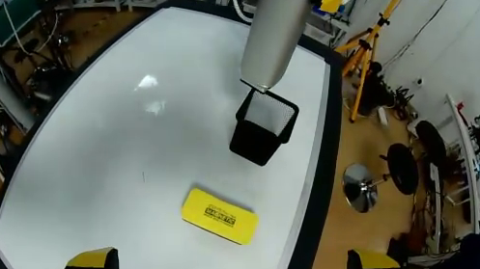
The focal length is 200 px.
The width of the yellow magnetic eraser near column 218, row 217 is 0.048 m.
